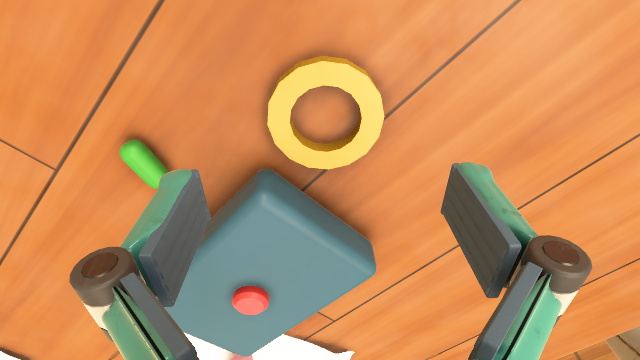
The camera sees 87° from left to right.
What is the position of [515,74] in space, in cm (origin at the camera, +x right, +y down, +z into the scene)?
(11.2, -6.0, 19.3)

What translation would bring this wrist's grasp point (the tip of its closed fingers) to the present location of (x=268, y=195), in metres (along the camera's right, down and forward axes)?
(-0.033, 0.005, 0.063)

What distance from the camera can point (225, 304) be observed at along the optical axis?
253 mm

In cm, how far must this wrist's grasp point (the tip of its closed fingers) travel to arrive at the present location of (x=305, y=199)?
9.1

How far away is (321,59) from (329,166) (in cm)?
6.6

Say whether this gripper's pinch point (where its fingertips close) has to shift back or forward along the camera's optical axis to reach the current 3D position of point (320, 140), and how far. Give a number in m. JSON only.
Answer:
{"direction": "forward", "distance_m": 0.078}

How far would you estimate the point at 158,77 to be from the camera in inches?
7.44

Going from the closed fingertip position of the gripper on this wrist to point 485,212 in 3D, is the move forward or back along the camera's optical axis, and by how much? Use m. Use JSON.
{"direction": "back", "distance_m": 0.030}

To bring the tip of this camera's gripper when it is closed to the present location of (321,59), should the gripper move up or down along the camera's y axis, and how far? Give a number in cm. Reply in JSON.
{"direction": "up", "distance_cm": 6.8}

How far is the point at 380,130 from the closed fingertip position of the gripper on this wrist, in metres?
0.08

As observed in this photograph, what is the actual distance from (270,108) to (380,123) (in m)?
0.06

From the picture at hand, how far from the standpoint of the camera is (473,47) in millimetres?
184

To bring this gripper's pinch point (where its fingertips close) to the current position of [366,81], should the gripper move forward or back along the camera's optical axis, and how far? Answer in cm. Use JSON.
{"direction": "forward", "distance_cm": 4.7}

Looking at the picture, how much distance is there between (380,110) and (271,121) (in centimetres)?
6.3

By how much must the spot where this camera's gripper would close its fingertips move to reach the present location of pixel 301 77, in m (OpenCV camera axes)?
(-0.012, -0.059, 0.045)

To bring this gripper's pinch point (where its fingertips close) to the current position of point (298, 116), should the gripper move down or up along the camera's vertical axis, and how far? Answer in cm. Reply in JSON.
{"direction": "up", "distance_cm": 4.2}

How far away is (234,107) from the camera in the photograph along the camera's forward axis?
0.20 metres

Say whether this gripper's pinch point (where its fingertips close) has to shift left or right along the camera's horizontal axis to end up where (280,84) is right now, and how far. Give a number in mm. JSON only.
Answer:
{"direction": "left", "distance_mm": 24}

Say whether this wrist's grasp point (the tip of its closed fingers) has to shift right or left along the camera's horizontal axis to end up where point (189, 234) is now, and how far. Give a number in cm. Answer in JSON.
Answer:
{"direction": "left", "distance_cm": 4.8}

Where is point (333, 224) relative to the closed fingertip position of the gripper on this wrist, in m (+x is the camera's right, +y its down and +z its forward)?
(0.007, 0.027, 0.096)
